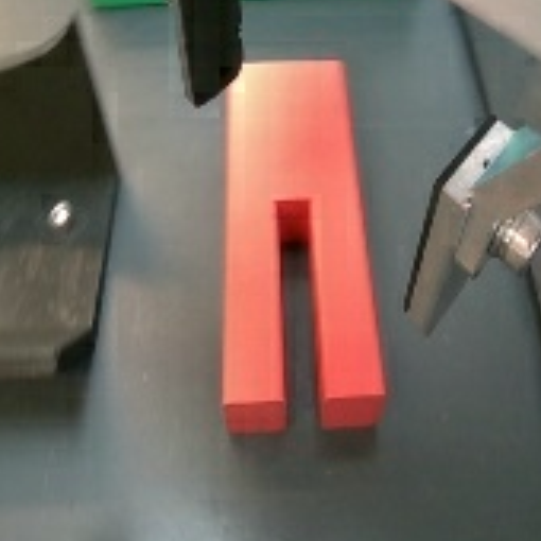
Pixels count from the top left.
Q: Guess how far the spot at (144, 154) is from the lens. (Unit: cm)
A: 27.9 cm
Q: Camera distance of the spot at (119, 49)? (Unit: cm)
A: 31.9 cm
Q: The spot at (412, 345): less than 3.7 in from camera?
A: No
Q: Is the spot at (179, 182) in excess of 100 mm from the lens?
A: Yes
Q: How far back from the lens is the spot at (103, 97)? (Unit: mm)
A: 300 mm
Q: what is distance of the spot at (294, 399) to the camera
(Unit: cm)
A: 21.5 cm
